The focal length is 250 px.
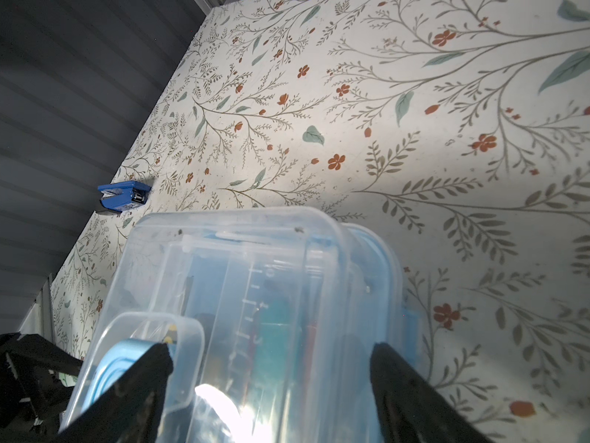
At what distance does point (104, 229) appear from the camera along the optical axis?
46.5 cm

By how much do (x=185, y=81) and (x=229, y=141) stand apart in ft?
0.853

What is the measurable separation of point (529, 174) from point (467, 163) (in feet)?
0.105

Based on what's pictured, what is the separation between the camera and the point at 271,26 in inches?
15.10

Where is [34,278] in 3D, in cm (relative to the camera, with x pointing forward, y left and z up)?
(52.7, 61.5, -12.6)

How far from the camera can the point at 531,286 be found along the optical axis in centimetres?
15.1

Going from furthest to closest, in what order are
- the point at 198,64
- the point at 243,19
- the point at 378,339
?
1. the point at 198,64
2. the point at 243,19
3. the point at 378,339

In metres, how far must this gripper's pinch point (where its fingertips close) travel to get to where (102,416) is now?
0.052

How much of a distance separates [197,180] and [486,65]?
1.085 ft

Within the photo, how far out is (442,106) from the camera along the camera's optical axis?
209 mm

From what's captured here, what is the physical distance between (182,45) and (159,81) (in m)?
0.102

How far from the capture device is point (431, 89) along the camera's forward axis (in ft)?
0.714

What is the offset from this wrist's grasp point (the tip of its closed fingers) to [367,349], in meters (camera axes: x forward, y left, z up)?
(0.027, -0.044, -0.008)

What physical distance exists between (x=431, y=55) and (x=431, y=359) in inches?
8.98

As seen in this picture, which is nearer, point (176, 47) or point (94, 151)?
point (94, 151)

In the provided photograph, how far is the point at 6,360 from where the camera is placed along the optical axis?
17.0cm

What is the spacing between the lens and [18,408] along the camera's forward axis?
0.585 ft

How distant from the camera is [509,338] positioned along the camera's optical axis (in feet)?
0.488

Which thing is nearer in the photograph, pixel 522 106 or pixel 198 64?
pixel 522 106

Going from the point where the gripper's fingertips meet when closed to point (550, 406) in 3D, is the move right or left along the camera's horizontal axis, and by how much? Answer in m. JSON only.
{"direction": "right", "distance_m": 0.133}

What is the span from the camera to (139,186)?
0.403 m

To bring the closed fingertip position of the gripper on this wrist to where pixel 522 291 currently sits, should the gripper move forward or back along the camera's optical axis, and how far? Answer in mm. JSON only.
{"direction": "forward", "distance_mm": 58}

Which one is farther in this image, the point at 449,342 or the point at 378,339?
the point at 449,342

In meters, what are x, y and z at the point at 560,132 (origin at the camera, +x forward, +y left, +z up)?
(0.167, -0.161, 0.051)

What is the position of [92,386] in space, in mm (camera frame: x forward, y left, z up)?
(108, 95, -72)

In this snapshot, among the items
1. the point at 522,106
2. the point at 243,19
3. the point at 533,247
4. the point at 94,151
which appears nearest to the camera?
the point at 533,247

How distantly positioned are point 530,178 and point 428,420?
165mm
